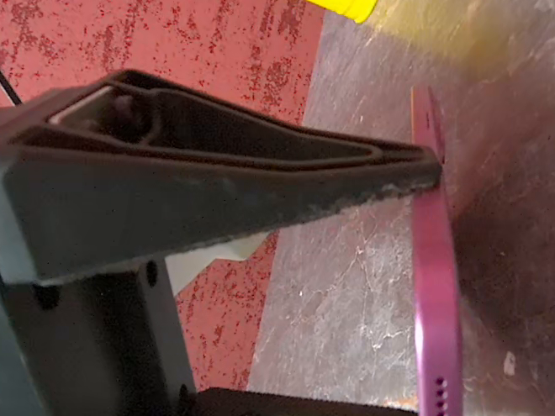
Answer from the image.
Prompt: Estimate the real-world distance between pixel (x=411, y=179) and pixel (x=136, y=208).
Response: ~5.3 centimetres

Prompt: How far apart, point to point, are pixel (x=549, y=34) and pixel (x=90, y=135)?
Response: ~14.6 centimetres

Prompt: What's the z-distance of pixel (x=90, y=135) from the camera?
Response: ~11.0 centimetres

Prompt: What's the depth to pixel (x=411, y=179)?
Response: ~12.1 centimetres

